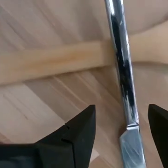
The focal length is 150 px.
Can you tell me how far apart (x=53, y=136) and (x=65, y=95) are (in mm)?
61

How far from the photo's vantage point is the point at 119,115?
0.419ft

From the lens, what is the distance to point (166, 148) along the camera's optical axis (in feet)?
0.24

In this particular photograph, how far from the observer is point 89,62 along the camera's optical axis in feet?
0.37

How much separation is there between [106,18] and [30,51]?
0.06m

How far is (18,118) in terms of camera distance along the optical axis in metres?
0.13

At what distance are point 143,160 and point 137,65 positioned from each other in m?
0.09

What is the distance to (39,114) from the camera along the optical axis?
131mm

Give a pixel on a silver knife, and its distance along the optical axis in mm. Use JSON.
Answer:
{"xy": [118, 70], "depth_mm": 110}

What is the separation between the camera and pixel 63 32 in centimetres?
11.7

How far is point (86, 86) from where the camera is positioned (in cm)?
12.4

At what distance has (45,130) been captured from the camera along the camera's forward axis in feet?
0.44

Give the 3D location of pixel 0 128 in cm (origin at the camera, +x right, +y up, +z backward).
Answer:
(-6.6, -3.5, -13.4)

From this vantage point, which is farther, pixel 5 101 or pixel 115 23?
pixel 5 101

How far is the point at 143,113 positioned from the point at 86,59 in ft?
0.22

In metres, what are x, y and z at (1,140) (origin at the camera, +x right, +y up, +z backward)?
(-0.066, -0.046, -0.137)

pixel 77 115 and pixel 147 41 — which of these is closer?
pixel 77 115

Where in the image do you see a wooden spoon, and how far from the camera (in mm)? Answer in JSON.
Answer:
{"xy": [97, 51], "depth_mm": 111}
